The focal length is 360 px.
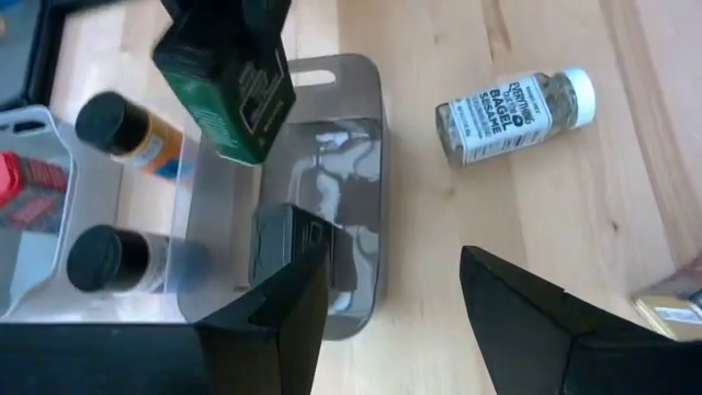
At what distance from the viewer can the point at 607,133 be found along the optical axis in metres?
0.278

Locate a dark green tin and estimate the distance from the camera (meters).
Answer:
(225, 89), 0.153 meters

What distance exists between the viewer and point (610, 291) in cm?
25.1

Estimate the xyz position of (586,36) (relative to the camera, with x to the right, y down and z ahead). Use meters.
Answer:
(0.199, -0.141, 0.301)

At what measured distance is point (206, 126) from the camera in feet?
0.584

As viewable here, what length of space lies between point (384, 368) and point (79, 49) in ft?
1.755

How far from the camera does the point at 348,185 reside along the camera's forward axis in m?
0.320

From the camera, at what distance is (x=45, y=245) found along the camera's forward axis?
0.389 m

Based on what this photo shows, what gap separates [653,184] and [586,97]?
8.5cm

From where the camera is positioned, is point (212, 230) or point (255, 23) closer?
point (255, 23)

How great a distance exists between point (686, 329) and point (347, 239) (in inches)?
8.99

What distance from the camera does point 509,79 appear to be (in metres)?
0.309

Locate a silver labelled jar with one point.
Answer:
(516,104)

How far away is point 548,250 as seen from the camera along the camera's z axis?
0.878 ft

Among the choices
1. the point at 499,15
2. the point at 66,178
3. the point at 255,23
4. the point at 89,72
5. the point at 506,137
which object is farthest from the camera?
the point at 89,72

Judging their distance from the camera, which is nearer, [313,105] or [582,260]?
[582,260]

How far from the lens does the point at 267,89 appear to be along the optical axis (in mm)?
180

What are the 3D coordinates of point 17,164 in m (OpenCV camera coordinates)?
(-0.304, -0.034, 0.316)

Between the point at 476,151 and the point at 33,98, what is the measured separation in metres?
0.517
